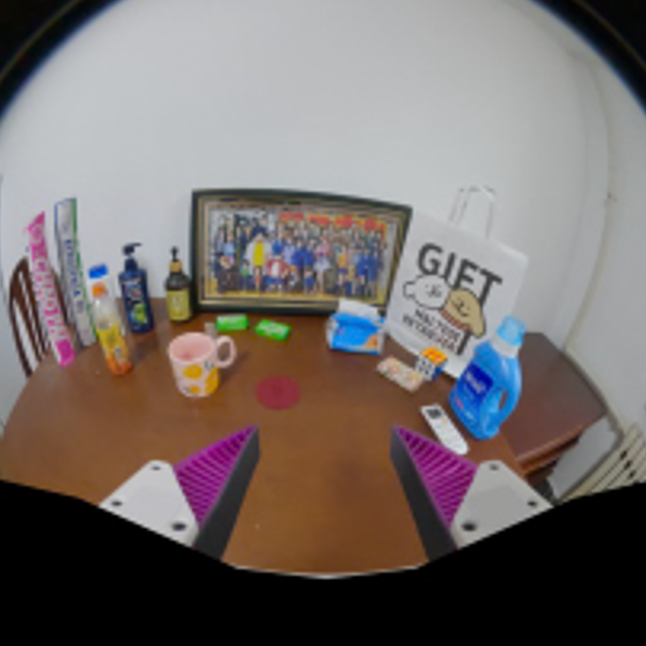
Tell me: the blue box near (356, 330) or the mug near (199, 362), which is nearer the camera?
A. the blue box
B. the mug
B. the mug
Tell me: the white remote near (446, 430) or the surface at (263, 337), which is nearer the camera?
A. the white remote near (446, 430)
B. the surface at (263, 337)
A. the white remote near (446, 430)
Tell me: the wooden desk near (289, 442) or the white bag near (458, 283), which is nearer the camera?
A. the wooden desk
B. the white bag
A. the wooden desk
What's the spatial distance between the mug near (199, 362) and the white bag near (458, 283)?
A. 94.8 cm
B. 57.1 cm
B. 57.1 cm
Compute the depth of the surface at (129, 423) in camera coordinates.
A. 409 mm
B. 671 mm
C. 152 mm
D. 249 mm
A. 409 mm
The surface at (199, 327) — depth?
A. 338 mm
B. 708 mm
B. 708 mm
